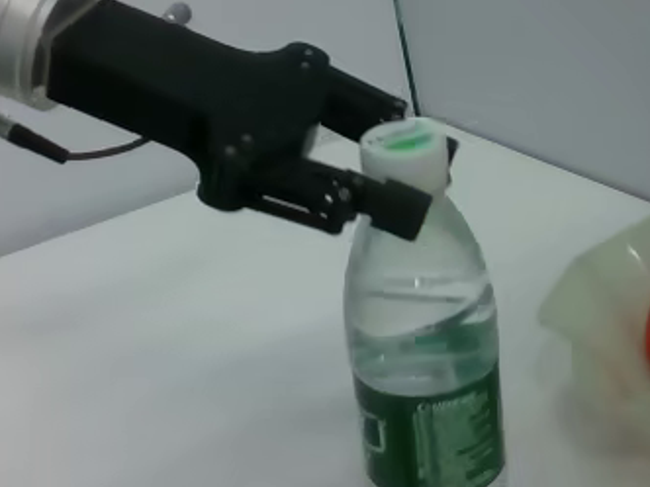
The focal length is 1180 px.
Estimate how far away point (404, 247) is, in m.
0.466
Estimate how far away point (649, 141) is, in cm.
76.5
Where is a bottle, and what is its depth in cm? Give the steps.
Location: (419, 308)
Endpoints: (349, 343), (495, 327)
Apparent span = √((495 - 349)² + (343 - 327)²) = 147 px
True span ≈ 6.0 cm
Distance = focal length × true span / apparent span = 1180 × 6.0 / 147 = 48.2 cm
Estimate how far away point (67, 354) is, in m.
0.730
